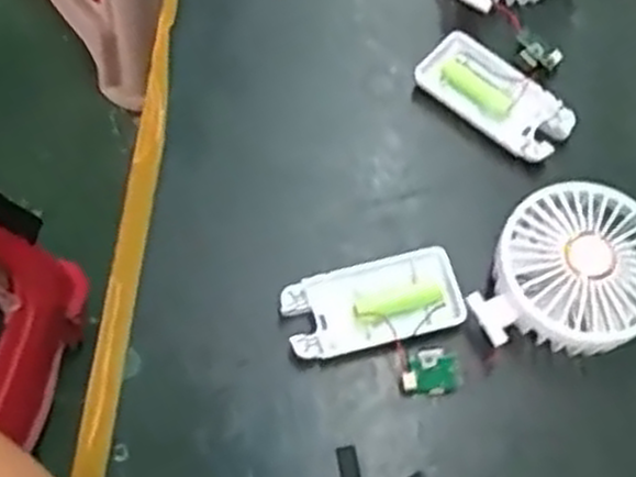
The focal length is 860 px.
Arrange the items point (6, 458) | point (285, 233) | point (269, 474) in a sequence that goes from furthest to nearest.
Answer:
point (285, 233) → point (269, 474) → point (6, 458)

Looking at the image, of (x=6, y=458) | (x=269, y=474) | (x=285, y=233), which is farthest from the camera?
(x=285, y=233)

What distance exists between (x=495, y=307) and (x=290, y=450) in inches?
5.15

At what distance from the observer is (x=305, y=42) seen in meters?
0.55

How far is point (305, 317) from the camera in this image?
0.47 metres

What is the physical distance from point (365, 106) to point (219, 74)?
9.5 cm

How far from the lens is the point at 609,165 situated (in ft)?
1.70

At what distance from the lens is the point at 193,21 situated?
0.55 m

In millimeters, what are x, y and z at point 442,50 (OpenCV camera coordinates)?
(77, -117, 535)

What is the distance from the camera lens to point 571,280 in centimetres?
44.2

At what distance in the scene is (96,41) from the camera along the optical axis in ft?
4.07

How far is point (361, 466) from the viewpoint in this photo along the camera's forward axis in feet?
1.44

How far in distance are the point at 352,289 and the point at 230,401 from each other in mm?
89

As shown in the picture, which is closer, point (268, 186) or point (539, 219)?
point (539, 219)

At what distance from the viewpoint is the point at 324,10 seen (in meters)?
0.56

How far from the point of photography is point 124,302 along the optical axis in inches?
18.65

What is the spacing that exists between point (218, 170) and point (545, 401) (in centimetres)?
22.9

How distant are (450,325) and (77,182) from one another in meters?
1.00

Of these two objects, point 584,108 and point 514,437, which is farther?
point 584,108

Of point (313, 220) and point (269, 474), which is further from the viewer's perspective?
point (313, 220)

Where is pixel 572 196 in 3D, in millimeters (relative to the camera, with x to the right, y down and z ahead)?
(137, -23, 462)

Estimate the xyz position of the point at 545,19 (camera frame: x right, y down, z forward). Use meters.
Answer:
(0.148, -0.142, 0.559)

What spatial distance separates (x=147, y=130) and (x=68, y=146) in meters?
0.86
